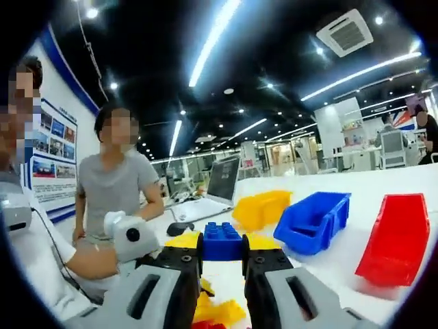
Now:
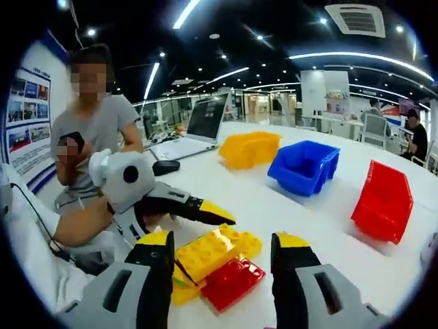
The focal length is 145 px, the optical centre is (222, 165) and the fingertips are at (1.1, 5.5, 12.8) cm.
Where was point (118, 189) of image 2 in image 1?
[122, 245]
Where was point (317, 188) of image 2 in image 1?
[325, 243]
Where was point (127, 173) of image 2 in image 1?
[129, 234]
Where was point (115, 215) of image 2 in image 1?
[119, 263]
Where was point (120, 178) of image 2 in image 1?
[124, 236]
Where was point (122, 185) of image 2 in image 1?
[125, 242]
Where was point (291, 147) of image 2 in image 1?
[299, 204]
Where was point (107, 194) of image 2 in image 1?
[114, 246]
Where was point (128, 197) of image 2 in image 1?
[130, 252]
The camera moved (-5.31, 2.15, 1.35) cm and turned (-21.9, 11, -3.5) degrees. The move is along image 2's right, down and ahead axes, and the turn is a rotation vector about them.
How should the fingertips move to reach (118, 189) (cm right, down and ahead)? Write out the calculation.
Same point in image 1: (122, 245)
Lens distortion: too large to triangulate
Depth by eye ≈ 14.0 cm
Right of the camera ≈ -12.5 cm
Down from the camera ≈ 2.9 cm
From the fingertips = (right, down, depth) - fingertips = (-12.5, 2.9, 14.0) - (1.1, 5.5, 12.8) = (-13.6, -2.6, 1.2) cm
Would the fingertips close on that exact spot? no
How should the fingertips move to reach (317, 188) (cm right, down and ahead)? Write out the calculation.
Same point in image 1: (325, 243)
Lens distortion: too large to triangulate
Depth by eye ≈ 24.4 cm
Right of the camera ≈ 19.4 cm
Down from the camera ≈ 4.5 cm
From the fingertips = (right, down, depth) - fingertips = (19.4, 4.5, 24.4) - (1.1, 5.5, 12.8) = (18.3, -1.0, 11.6) cm
Would the fingertips close on that exact spot? no
